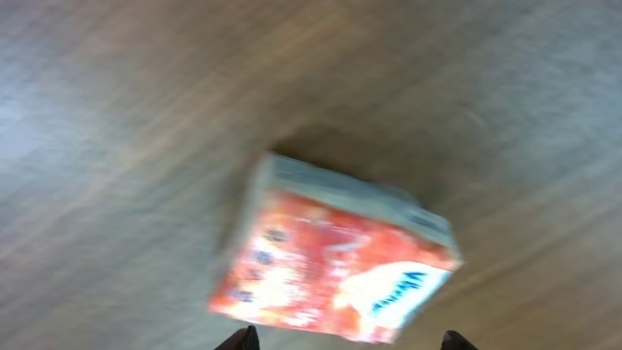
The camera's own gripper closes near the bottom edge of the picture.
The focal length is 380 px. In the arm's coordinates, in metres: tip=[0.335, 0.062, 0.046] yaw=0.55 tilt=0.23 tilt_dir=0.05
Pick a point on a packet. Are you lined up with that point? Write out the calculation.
Packet: pixel (343, 254)
Where the gripper would land: (330, 275)
Error right in the image ≈ 0.005 m
Error up in the image ≈ 0.008 m
Image right, in the arm's axes = (cos(yaw), sin(yaw)) = (cos(0.55), sin(0.55)) = (0.853, 0.523)
Image up, in the arm's axes = (-sin(yaw), cos(yaw)) = (-0.523, 0.853)
Move = error right × image right + error up × image up = 0.005 × (0.853, 0.523) + 0.008 × (-0.523, 0.853) = (0.000, 0.009) m
Target = tip + move = (0.335, 0.062) + (0.000, 0.009) = (0.335, 0.071) m
Length of the move = √(0.000² + 0.009²) = 0.009 m
Lined up (within 0.02 m)? 0.009 < 0.02, so yes
